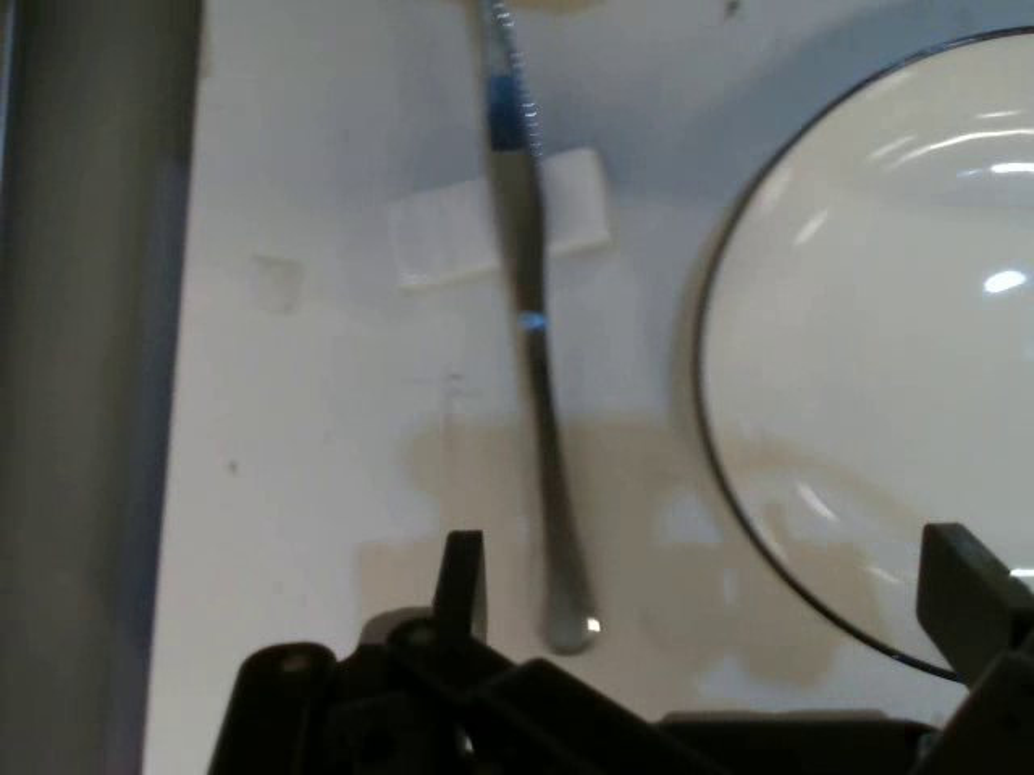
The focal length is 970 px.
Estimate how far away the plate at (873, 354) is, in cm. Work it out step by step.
True size: about 16.5 cm
Edges: (864, 81), (864, 643)
Size in the image = 643 - 81 = 562 px
Depth = focal length * true size / size in the image = 970 * 16.5 / 562 = 28.5 cm
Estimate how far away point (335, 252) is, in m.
0.35
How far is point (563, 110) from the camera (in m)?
0.33
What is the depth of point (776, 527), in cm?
30.4
